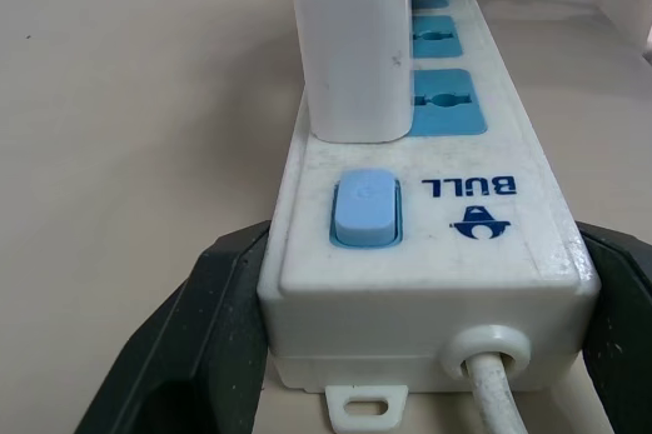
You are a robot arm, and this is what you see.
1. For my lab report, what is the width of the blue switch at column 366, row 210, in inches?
Something like 0.5 inches.
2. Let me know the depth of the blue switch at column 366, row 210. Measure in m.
About 0.088 metres from the camera.
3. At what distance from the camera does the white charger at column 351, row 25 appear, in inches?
The depth is 3.7 inches.
